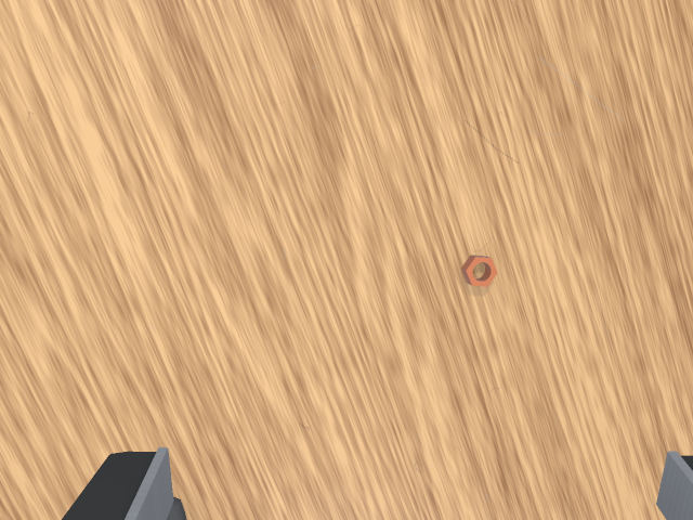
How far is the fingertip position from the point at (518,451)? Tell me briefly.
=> Straight-line range from the fingertips to the point at (518,451): 14.7cm.
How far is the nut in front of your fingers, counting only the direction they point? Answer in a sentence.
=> Only counting the approach direction, the nut is forward of the fingertip plane by 12.0cm.
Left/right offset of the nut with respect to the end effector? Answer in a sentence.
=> To be in line with the nut, the fingertips should slide 3.7cm right.
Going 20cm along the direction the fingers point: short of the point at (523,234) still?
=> no
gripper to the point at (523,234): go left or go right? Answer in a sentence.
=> Relative to my fingers, the point at (523,234) is on my right.
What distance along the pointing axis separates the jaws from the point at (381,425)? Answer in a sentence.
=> The approach depth from the fingertips to the point at (381,425) is about 10.7cm.
